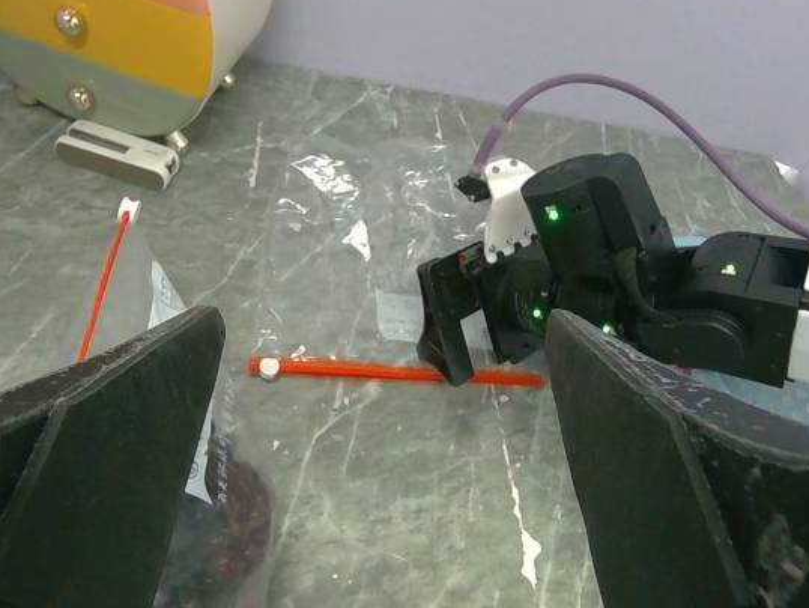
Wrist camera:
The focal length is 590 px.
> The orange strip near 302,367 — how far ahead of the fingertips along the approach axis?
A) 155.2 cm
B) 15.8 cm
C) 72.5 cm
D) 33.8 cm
B
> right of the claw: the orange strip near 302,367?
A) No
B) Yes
A
